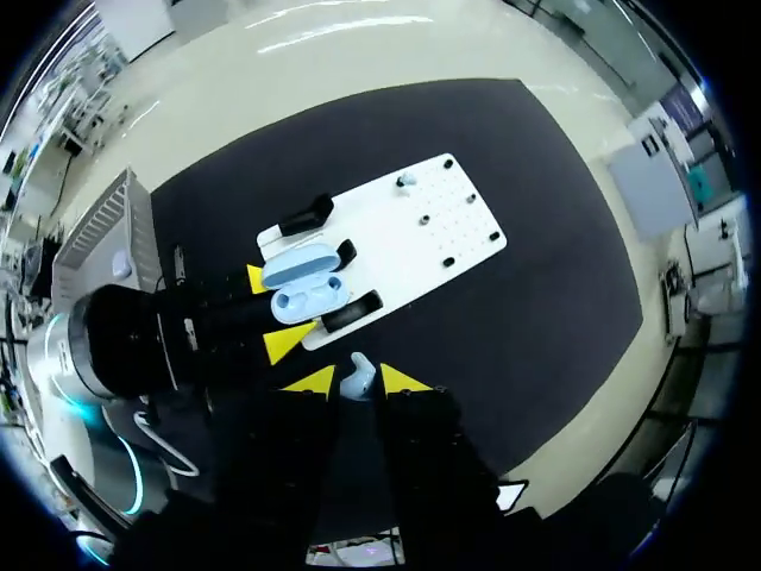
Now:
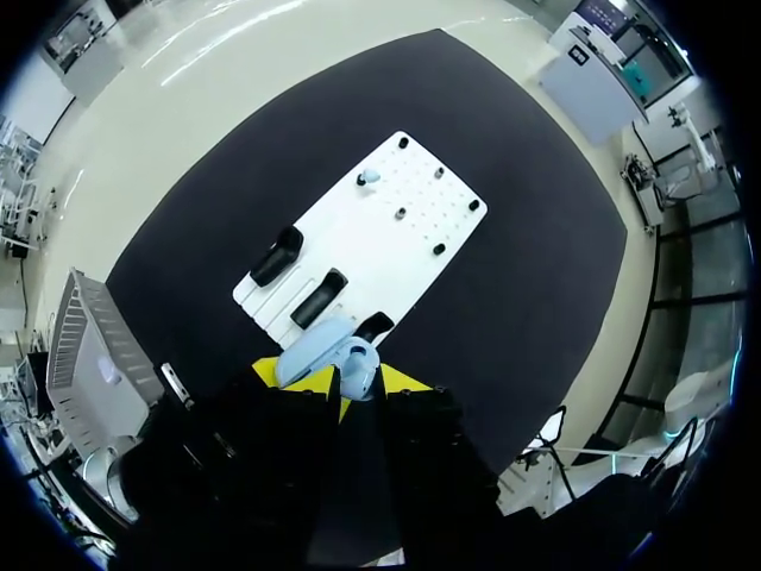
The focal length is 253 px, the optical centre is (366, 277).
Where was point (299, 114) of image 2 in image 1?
[367, 114]
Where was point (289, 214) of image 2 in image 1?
[329, 188]
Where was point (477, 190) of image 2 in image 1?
[501, 225]
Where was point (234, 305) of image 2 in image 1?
[255, 246]
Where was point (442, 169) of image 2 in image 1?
[475, 196]
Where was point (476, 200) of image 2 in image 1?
[497, 232]
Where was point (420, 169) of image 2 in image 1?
[455, 190]
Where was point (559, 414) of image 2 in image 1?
[518, 487]
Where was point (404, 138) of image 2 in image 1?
[450, 160]
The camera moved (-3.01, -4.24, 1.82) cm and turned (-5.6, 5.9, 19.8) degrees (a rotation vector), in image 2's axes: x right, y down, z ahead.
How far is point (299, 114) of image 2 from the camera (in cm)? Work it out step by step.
Same point in image 1: (367, 114)
Lens distortion: too large to triangulate
Depth ~ 29.1 cm
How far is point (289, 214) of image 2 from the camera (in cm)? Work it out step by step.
Same point in image 1: (329, 188)
Lens distortion: small
Corrected for the turn = (329, 188) rotated by (5.6, -5.9, -19.8) degrees = (266, 181)
Parallax in y = 181 - 214 = -33 px
Pixels from centre = 181 - 277 = -96 px
Depth = (focal length * move down - pixels from centre * move ahead) / parallax = (253 * (-4.24) - (-96) * 1.82) / (-33) = (-1072.72 - (-174.72)) / (-33) = -898 / (-33) = 27.2 cm
